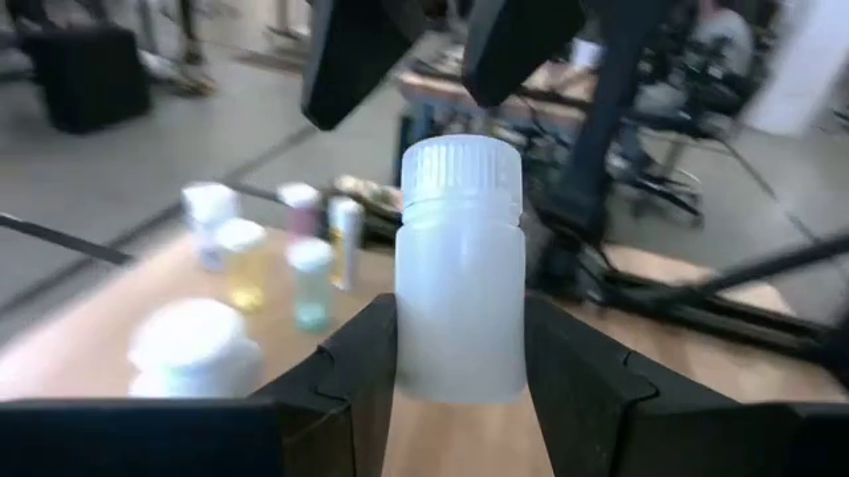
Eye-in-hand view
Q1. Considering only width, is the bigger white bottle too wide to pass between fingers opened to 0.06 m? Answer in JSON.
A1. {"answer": false}

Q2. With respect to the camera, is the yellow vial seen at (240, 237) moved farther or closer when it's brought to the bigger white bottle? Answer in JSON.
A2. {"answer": "closer"}

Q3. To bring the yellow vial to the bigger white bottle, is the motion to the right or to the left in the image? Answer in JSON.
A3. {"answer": "right"}

